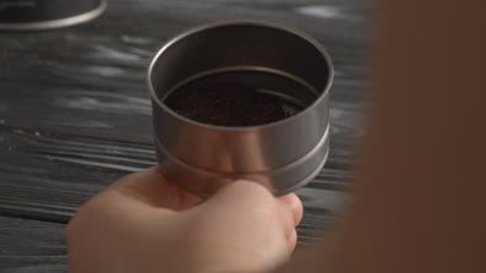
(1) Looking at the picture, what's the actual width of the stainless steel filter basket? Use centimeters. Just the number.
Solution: 6.0
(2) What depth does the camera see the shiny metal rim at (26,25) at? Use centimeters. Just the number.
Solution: 62.8
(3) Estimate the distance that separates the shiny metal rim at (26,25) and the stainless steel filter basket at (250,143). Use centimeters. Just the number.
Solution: 29.2
